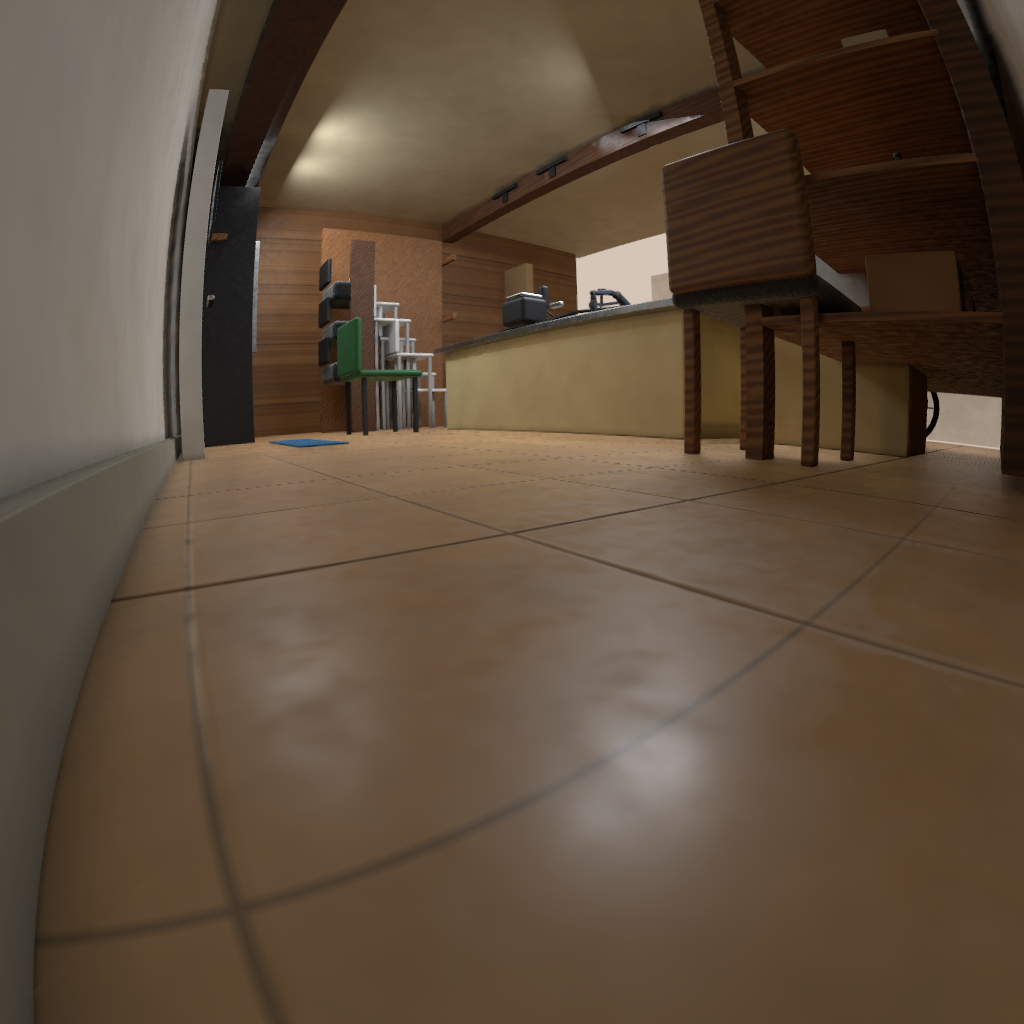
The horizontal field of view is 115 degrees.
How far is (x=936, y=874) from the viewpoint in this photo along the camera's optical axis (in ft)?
0.336

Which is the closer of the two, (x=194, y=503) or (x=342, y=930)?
(x=342, y=930)

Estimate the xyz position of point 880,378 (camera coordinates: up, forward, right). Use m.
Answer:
(0.670, 2.037, 1.850)

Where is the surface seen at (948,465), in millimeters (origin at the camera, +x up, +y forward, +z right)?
(207, 1684, 1946)

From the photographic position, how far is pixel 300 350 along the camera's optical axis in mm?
5922

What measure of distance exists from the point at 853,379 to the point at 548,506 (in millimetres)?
1570

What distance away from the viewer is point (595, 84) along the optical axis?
3192 mm

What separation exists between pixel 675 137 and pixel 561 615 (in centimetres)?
497.2

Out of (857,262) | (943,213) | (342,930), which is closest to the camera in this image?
(342,930)

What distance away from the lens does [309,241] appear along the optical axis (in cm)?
568.4

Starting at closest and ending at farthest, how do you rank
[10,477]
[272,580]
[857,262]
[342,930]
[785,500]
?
1. [342,930]
2. [10,477]
3. [272,580]
4. [785,500]
5. [857,262]

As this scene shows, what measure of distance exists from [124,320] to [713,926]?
122.9 centimetres

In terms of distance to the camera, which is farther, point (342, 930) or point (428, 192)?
point (428, 192)

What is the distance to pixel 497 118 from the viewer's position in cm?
380.5

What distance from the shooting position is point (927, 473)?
1.337m

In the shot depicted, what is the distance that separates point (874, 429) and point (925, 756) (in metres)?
2.600

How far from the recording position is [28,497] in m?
0.215

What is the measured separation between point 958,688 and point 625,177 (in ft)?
21.049

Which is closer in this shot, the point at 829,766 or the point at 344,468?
the point at 829,766

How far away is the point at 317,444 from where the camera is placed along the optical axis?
2731 millimetres

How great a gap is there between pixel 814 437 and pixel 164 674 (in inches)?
65.89

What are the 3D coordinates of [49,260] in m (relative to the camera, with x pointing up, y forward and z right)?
(0.234, 0.293, -0.431)

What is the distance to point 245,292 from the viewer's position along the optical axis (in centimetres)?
369.3
